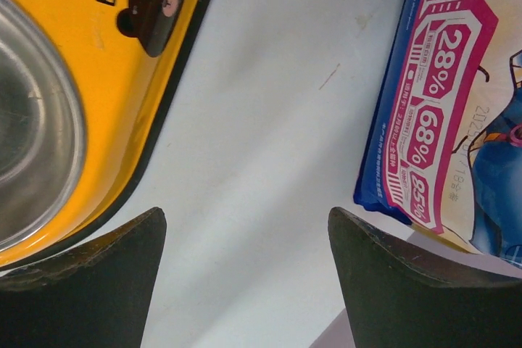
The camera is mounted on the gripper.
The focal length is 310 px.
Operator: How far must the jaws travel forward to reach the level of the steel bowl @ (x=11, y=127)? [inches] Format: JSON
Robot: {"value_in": 1.8}
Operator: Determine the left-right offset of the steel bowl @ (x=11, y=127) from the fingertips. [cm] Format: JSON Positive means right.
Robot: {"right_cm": -12.8}
